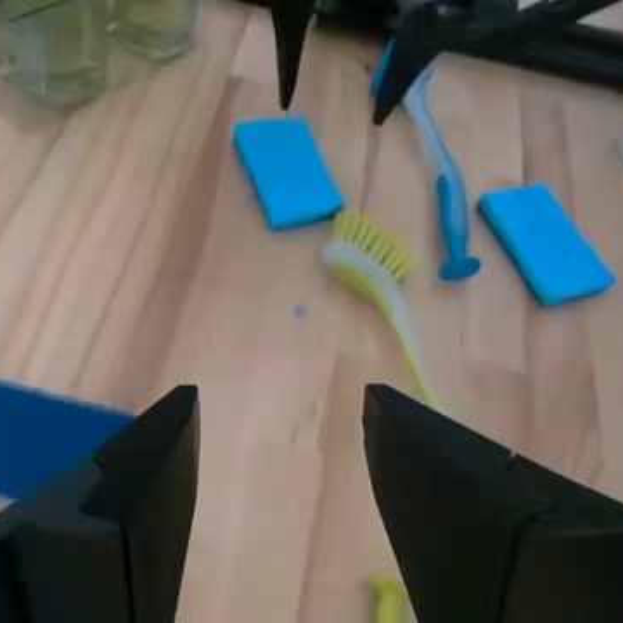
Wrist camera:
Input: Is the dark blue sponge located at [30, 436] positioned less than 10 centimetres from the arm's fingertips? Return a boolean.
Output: false
